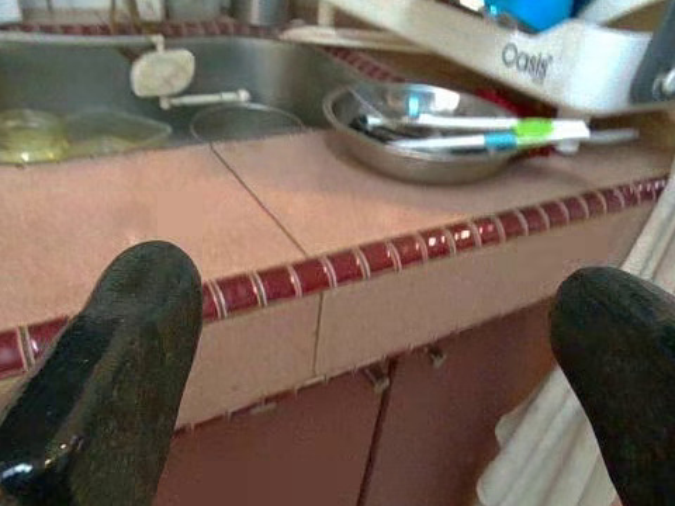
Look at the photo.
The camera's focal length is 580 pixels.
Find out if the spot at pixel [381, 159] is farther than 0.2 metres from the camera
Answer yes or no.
Yes.
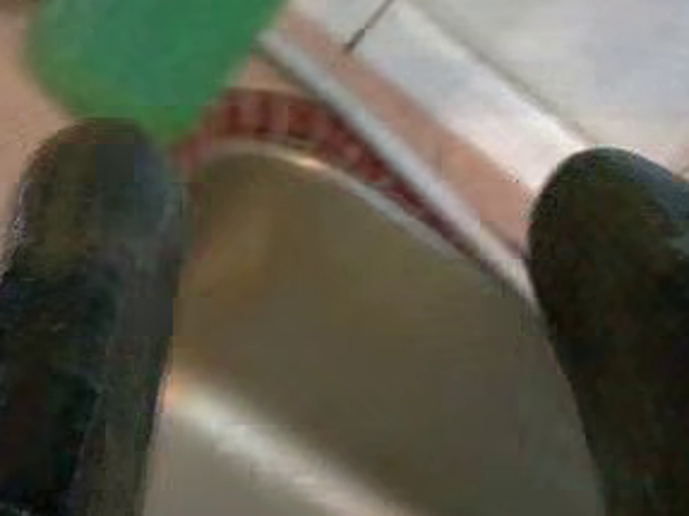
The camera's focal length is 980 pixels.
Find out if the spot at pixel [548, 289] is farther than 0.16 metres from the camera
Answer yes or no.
No.
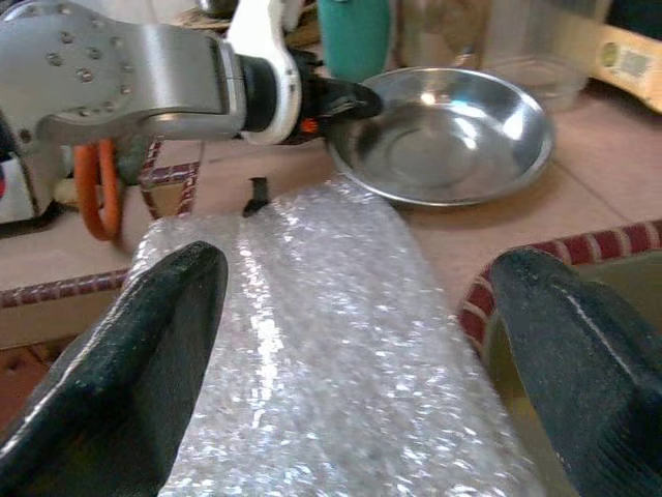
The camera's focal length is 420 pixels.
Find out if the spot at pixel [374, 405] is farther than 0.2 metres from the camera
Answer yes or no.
No.
